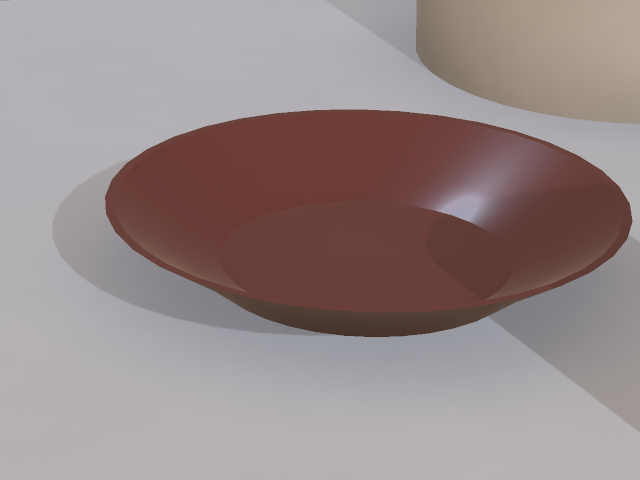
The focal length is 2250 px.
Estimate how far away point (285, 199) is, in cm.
75.5
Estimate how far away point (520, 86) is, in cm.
85.5
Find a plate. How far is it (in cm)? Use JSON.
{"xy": [368, 217], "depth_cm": 74.7}
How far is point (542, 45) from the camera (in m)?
0.844
